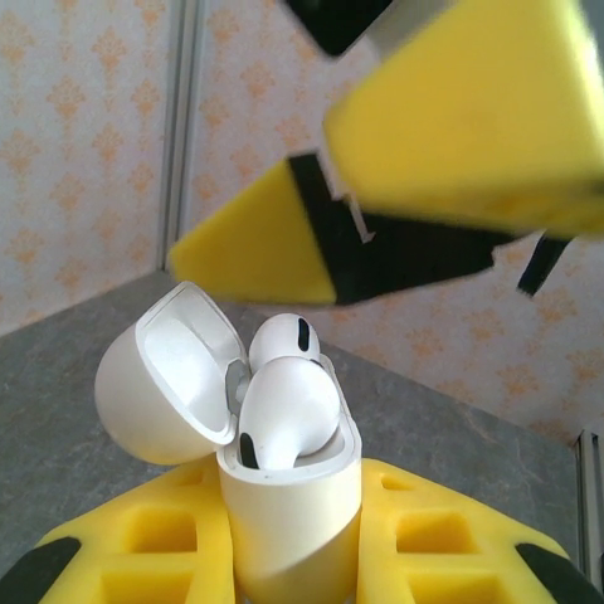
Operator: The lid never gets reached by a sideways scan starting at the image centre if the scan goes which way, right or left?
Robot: right
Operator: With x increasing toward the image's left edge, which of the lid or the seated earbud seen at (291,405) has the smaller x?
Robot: the seated earbud
